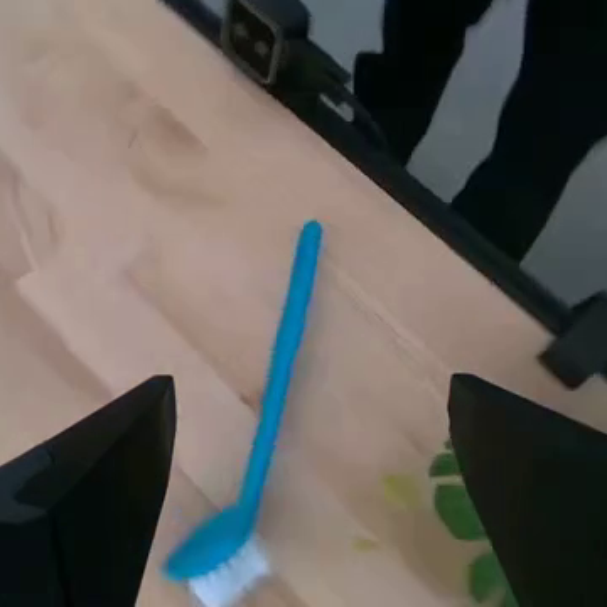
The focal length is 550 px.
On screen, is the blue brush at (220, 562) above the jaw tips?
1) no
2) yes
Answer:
1
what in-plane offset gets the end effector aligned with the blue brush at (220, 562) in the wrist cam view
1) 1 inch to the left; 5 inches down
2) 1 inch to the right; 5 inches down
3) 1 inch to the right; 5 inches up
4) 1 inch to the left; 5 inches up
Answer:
1
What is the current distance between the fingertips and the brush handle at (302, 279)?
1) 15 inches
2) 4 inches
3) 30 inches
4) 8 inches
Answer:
4
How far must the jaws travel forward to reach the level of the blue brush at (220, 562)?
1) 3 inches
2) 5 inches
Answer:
1
